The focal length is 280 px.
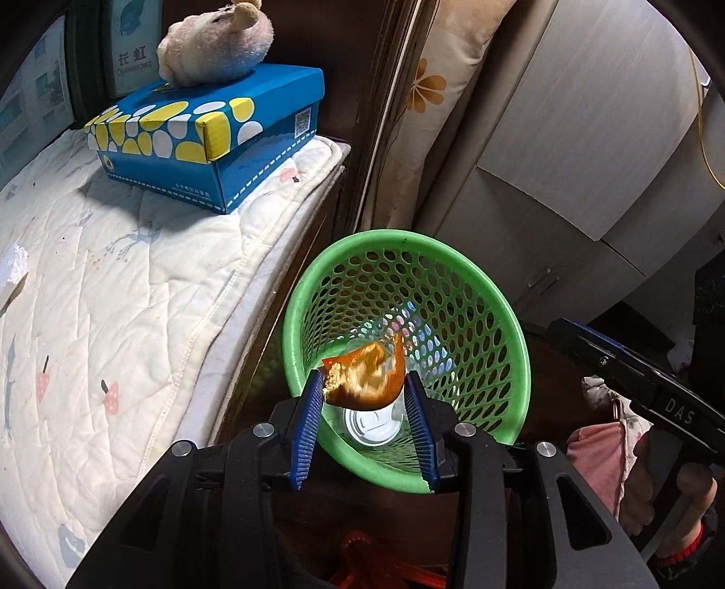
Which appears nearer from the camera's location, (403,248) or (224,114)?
(224,114)

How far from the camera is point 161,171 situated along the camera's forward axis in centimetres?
16.6

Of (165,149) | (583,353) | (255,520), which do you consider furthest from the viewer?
(165,149)

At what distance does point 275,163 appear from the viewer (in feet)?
0.737

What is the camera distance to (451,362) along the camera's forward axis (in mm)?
393

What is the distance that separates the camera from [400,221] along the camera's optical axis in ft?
2.817

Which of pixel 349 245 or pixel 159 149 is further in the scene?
pixel 349 245

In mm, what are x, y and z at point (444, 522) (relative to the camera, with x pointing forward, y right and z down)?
(582, 230, 596)

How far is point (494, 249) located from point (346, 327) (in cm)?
45.5

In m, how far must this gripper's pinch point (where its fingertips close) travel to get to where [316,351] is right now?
0.311

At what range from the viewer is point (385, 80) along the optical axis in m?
0.235

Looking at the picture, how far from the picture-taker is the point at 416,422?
95 millimetres

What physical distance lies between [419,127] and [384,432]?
600 mm

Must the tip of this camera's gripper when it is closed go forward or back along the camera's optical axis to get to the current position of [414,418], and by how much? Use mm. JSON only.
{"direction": "back", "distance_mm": 32}

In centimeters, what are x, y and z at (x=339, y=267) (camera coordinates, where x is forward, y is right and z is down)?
(29.9, -2.4, -4.4)

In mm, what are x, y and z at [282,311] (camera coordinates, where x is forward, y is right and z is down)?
(234, -68, 3)

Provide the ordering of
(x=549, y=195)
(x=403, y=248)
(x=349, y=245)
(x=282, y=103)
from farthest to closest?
(x=549, y=195), (x=403, y=248), (x=349, y=245), (x=282, y=103)

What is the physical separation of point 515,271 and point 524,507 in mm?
755

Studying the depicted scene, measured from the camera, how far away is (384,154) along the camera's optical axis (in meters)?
0.644

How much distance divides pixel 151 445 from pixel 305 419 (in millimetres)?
112

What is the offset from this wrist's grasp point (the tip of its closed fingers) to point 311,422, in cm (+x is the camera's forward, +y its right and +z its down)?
(-3.8, -1.8, 0.6)

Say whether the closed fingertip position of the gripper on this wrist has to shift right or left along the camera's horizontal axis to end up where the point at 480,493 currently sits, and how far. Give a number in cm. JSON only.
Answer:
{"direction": "right", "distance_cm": 2.9}

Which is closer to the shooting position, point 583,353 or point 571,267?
point 583,353

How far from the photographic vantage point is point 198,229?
182 mm

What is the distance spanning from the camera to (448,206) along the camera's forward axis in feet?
1.999

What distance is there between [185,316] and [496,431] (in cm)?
29.7

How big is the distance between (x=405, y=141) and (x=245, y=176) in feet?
1.641
